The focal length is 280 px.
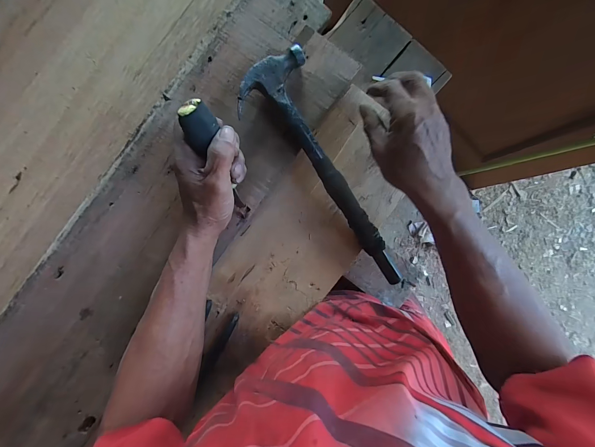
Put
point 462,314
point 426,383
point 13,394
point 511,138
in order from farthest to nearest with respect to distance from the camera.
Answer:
point 511,138 → point 13,394 → point 462,314 → point 426,383

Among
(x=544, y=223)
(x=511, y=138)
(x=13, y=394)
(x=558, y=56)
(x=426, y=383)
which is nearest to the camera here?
(x=426, y=383)

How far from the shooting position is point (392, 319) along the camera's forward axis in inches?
14.13

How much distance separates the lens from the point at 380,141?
323 mm

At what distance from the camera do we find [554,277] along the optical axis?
1269 mm

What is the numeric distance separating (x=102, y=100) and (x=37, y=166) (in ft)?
0.442

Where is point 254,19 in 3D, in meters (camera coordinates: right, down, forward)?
(-0.058, -0.272, 0.380)

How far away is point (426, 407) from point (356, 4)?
0.518m

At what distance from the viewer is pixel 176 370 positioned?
312mm

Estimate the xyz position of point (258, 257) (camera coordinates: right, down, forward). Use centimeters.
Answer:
(-5.6, 4.9, 41.1)

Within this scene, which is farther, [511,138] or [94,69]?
[511,138]

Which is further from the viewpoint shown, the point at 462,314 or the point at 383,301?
the point at 383,301

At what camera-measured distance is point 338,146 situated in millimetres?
410

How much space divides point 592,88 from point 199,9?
43.02 inches

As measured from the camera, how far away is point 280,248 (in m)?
0.412

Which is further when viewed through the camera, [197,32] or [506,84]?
[506,84]

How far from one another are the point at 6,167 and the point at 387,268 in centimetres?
57.0

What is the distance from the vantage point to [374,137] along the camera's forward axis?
0.330 m

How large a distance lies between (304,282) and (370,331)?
110mm

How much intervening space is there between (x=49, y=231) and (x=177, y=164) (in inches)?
10.60

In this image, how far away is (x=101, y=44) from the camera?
0.412 metres

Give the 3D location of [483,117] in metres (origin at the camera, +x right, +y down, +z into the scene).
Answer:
(0.786, -0.448, 1.206)

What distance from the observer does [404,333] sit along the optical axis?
34.2 cm
